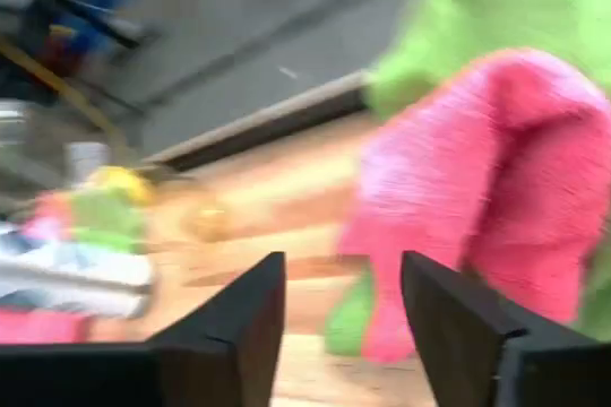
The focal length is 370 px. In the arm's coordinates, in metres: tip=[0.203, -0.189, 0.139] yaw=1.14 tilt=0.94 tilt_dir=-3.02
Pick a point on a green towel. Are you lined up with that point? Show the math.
Green towel: pixel (604, 34)
Spot straight below the gripper: (477, 315)
Error right in the image ≈ 0.096 m
Error up in the image ≈ 0.130 m
Image right, in the arm's axes = (cos(yaw), sin(yaw)) = (cos(1.14), sin(1.14)) = (0.418, 0.909)
Image up, in the arm's axes = (-sin(yaw), cos(yaw)) = (-0.909, 0.418)
Move = error right × image right + error up × image up = 0.096 × (0.418, 0.909) + 0.130 × (-0.909, 0.418) = (-0.078, 0.142) m
Target = tip + move = (0.203, -0.189) + (-0.078, 0.142) = (0.125, -0.047) m
Length of the move = √((-0.078)² + 0.142²) = 0.162 m
Lined up (within 0.02 m)? 0.162 ≥ 0.02, so no
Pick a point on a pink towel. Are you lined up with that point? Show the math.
Pink towel: pixel (485, 182)
Spot straight below the gripper: (477, 315)
Error right in the image ≈ 0.030 m
Error up in the image ≈ 0.052 m
Image right, in the arm's axes = (cos(yaw), sin(yaw)) = (cos(1.14), sin(1.14)) = (0.418, 0.909)
Image up, in the arm's axes = (-sin(yaw), cos(yaw)) = (-0.909, 0.418)
Move = error right × image right + error up × image up = 0.030 × (0.418, 0.909) + 0.052 × (-0.909, 0.418) = (-0.035, 0.049) m
Target = tip + move = (0.203, -0.189) + (-0.035, 0.049) = (0.168, -0.140) m
Length of the move = √((-0.035)² + 0.049²) = 0.060 m
Lined up (within 0.02 m)? 0.060 ≥ 0.02, so no
